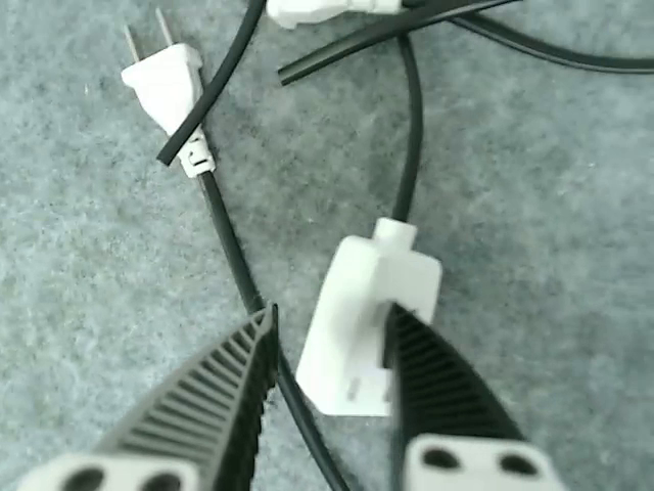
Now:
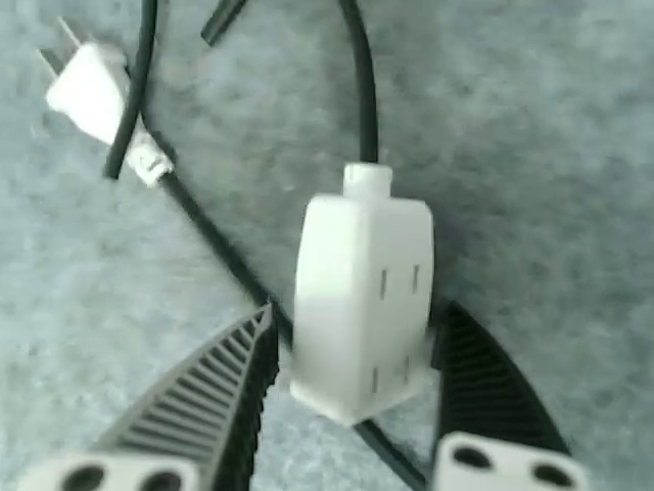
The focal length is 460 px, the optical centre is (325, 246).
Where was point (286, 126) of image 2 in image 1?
[323, 170]
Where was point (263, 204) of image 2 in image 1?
[281, 224]
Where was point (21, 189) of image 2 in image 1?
[54, 133]
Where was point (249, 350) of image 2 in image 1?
on the gripper
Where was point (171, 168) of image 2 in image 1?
[213, 168]
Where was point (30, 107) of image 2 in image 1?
[91, 65]
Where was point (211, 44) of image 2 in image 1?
[283, 83]
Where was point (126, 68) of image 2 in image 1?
[199, 70]
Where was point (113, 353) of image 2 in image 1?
[93, 307]
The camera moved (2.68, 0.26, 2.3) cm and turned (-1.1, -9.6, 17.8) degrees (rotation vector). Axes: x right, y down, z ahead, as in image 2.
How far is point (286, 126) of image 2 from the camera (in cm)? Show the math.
In image 1: (323, 170)
Lens distortion: small
Corrected for the turn = (323, 170) rotated by (1.1, 9.6, -17.8) degrees = (375, 153)
Parallax in x = 375 - 286 = 89 px
Pixels from centre = 375 - 325 = 50 px
Depth = (focal length * move right - pixels from centre * move ahead) / parallax = (460 * 2.68 - 50 * 2.3) / 89 = (1232.8 - 115) / 89 = 1117.8 / 89 = 12.6 cm
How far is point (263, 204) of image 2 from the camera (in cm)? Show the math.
In image 1: (281, 224)
Lens distortion: small
Corrected for the turn = (281, 224) rotated by (1.1, 9.6, -17.8) degrees = (351, 218)
Parallax in x = 351 - 263 = 88 px
Pixels from centre = 351 - 325 = 26 px
Depth = (focal length * move right - pixels from centre * move ahead) / parallax = (460 * 2.68 - 26 * 2.3) / 88 = (1232.8 - 59.8) / 88 = 1173 / 88 = 13.3 cm
